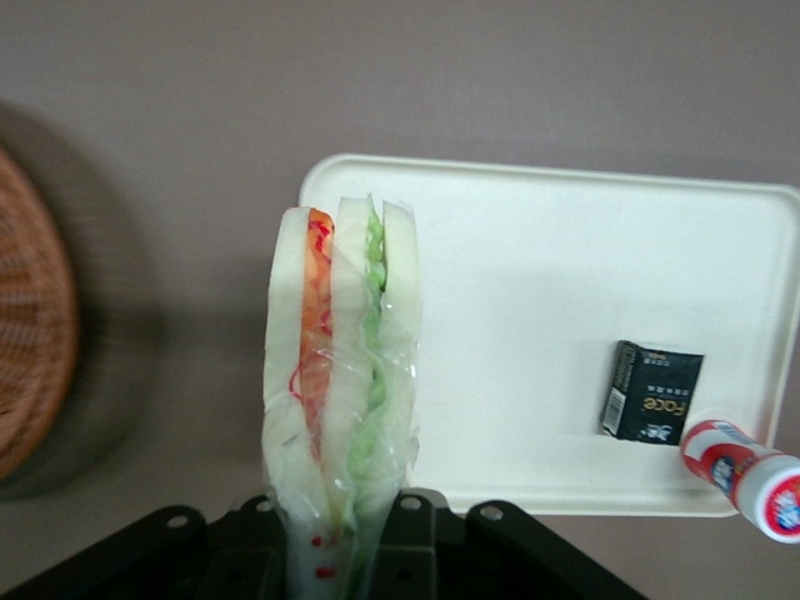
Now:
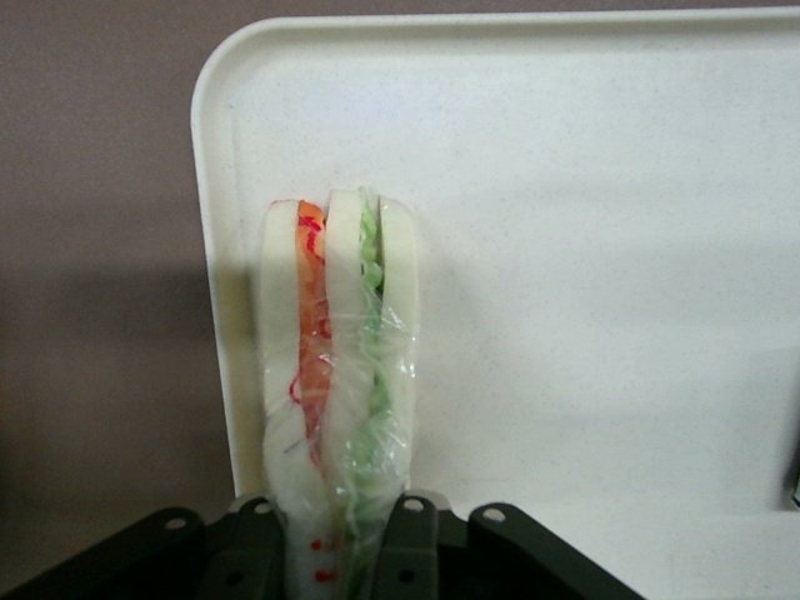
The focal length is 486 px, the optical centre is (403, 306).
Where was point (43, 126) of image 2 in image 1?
[221, 191]
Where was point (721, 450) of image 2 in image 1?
[566, 396]
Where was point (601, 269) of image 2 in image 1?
[503, 289]
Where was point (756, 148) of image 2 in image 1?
[583, 234]
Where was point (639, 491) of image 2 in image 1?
[520, 417]
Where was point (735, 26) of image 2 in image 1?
[571, 176]
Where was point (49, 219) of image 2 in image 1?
[215, 238]
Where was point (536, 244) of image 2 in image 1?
[470, 273]
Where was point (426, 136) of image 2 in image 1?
[417, 214]
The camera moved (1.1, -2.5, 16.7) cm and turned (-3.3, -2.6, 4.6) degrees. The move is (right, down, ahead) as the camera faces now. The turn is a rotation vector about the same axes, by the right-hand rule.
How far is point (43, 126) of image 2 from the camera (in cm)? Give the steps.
In image 1: (221, 191)
Lens distortion: small
Corrected for the turn = (221, 191) rotated by (3.3, 2.6, -4.6) degrees = (234, 177)
Shift in x = 234 − 43 = 191 px
Pixels from centre = 234 − 403 = -169 px
Depth = (focal length × move right − pixels from centre × move ahead) ÷ shift = (486 × 1.1 − (-169) × 16.7) ÷ 191 = (534.6 − (-2822.3)) ÷ 191 = 3356.9 ÷ 191 = 17.6 cm
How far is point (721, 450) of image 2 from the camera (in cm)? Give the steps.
In image 1: (566, 396)
Lens distortion: small
Corrected for the turn = (566, 396) rotated by (3.3, 2.6, -4.6) degrees = (595, 354)
Shift in x = 595 − 721 = -126 px
Pixels from centre = 595 − 403 = 192 px
Depth = (focal length × move right − pixels from centre × move ahead) ÷ shift = (486 × 1.1 − 192 × 16.7) ÷ (-126) = (534.6 − 3206.4) ÷ (-126) = -2671.8 ÷ (-126) = 21.2 cm
